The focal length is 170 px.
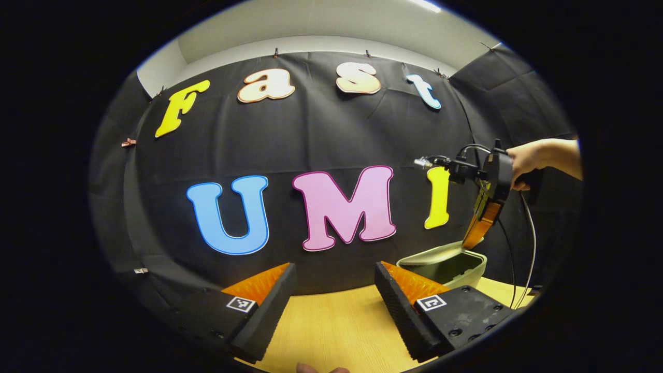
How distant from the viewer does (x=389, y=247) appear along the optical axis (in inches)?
23.02

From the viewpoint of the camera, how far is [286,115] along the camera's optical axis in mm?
525

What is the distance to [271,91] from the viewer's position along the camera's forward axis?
527mm

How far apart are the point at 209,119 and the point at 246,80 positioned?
267 mm

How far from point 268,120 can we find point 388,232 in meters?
0.629

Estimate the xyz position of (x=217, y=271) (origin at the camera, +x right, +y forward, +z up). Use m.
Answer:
(-0.462, 0.475, -0.373)

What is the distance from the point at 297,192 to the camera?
0.507 metres

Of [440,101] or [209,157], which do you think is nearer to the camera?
[209,157]

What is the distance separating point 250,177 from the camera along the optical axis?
0.477 meters

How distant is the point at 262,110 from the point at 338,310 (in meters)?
0.911

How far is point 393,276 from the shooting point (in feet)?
0.358

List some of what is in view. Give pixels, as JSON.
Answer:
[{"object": "garbage bin", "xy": [453, 268]}]

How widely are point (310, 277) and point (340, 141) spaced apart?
58.3cm

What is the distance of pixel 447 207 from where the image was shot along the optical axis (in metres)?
0.600

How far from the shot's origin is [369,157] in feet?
1.801

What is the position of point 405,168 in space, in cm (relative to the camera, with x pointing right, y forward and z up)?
(27.4, 56.8, 9.2)

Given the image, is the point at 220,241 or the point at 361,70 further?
the point at 361,70
